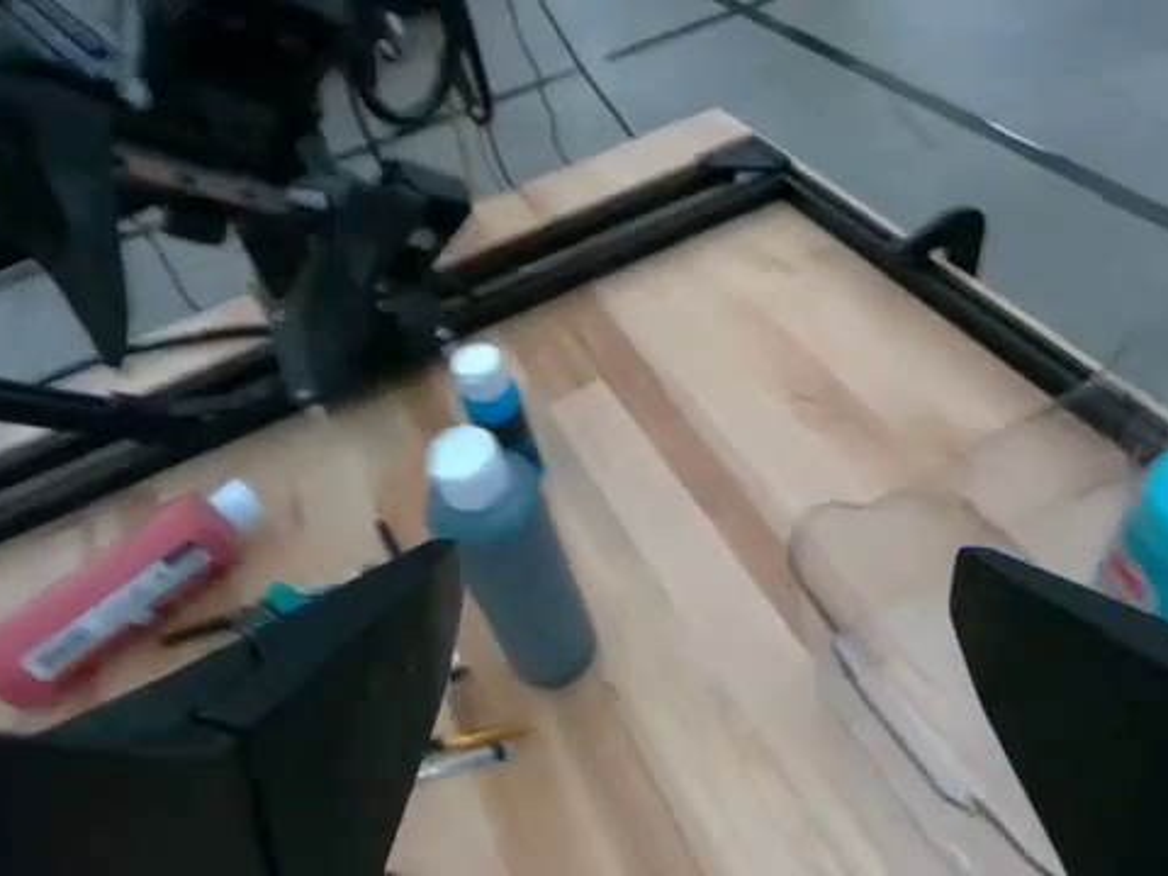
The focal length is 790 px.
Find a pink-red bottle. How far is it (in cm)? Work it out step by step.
Location: (42, 648)
Edges: (97, 559), (144, 627)
Size in pixels = sqrt((144 - 97)**2 + (627 - 559)**2) = 83 px
Actual size ~ 4.7 cm
Distance from the camera = focal length * actual size / size in pixels = 790 * 4.7 / 83 = 44.7 cm
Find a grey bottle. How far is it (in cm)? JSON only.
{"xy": [485, 512], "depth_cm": 31.1}
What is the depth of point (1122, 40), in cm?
252.3
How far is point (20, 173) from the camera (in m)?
0.235
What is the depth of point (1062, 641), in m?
0.083
